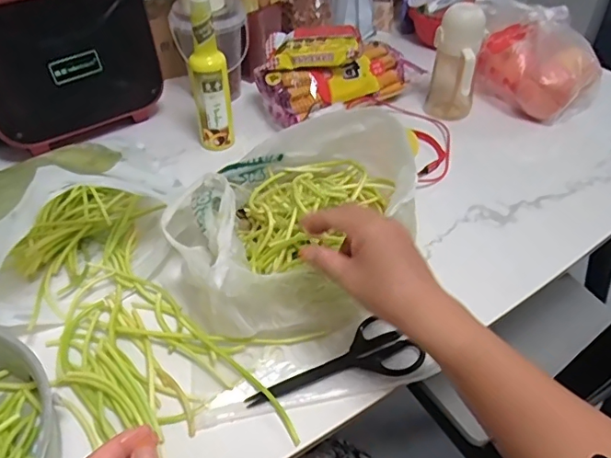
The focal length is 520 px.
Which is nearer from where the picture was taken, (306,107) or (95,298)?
(95,298)

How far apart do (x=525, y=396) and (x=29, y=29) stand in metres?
0.725

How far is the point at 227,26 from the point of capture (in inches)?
32.39

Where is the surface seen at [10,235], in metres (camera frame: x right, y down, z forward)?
(-0.284, 0.007, 0.496)

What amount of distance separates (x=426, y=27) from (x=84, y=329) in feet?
2.744

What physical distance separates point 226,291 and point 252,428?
4.84 inches

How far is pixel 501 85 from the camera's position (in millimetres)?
845

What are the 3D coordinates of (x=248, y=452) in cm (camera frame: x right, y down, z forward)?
(-4.9, 19.4, 44.7)

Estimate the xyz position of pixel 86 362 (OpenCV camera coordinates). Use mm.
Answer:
(-210, 128, 494)

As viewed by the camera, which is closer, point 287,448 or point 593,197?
point 287,448

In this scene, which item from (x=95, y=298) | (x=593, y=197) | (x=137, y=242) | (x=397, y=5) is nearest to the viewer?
(x=95, y=298)

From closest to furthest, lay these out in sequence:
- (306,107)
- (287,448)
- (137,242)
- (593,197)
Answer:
(287,448) < (137,242) < (593,197) < (306,107)

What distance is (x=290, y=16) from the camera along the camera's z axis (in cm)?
96.5

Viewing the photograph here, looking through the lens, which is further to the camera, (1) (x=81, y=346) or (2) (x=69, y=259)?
(2) (x=69, y=259)

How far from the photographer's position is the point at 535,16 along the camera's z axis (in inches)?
33.63

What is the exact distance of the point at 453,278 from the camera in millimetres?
660

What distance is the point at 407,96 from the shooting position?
898mm

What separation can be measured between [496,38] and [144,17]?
1.826 ft

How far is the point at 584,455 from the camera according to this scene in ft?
1.137

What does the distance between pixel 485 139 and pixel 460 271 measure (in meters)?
0.296

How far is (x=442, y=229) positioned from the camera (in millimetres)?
911

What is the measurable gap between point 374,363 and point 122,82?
1.897 feet

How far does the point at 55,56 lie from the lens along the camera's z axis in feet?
2.378
